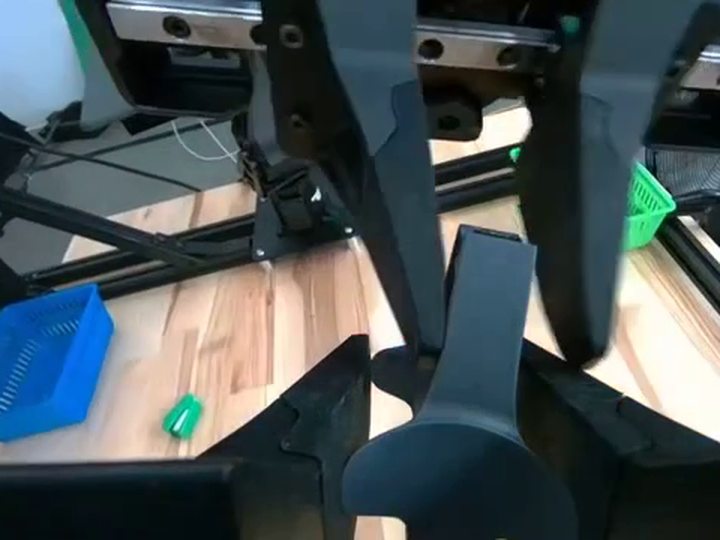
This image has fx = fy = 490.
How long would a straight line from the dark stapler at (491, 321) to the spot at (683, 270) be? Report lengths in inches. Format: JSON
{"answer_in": 18.0}
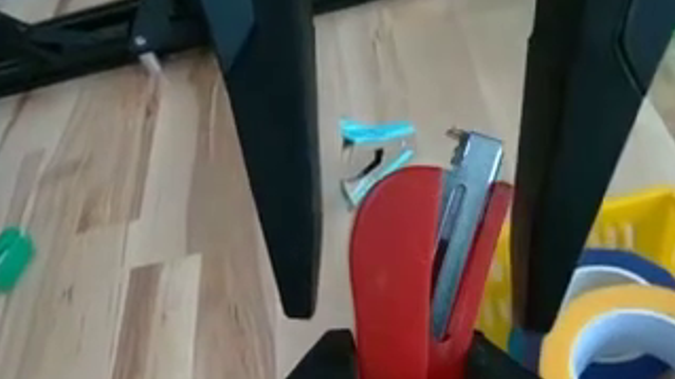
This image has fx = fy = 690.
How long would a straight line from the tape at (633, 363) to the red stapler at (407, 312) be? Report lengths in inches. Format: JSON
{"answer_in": 6.5}
